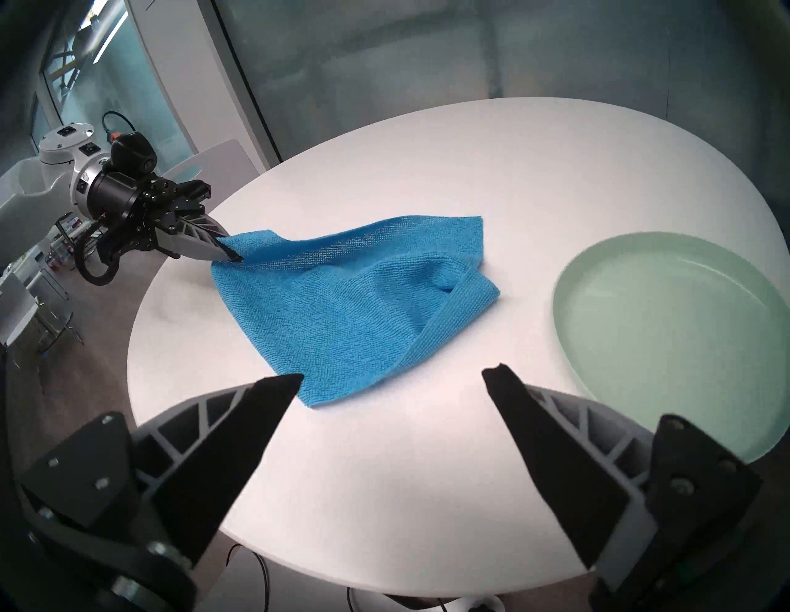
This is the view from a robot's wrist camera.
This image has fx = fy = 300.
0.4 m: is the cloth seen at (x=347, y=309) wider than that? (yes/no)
No.
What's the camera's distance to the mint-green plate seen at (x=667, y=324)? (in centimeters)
~17.5 cm.
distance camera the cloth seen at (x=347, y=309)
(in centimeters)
~26.0 cm.
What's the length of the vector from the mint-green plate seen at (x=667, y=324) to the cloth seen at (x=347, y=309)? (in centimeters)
~24.1 cm.
